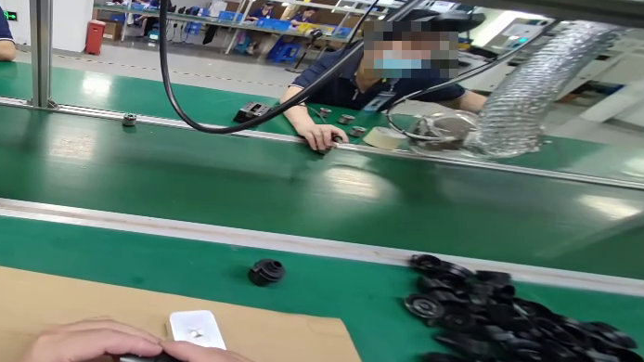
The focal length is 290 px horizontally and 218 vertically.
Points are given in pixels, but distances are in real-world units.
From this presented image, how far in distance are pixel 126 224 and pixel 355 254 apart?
1.237 ft

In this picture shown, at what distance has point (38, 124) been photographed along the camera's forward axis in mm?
464

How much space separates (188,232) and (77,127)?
1.415ft

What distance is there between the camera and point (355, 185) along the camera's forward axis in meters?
0.959

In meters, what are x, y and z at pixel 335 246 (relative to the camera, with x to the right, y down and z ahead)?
(0.017, 0.140, 0.617)

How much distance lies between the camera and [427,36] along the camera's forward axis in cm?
114.1

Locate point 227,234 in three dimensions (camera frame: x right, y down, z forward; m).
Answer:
(-0.123, 0.118, 0.500)

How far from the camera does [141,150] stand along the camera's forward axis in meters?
0.619

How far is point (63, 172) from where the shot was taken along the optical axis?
1.461ft

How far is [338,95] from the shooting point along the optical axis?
1348 mm

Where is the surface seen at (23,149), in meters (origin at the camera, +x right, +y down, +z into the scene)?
(-0.509, -0.056, 0.386)

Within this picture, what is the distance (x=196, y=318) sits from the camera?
33.5 centimetres

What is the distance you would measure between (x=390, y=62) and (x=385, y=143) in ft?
1.243

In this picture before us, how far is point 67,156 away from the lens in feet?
1.536

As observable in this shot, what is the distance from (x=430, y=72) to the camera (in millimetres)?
1197
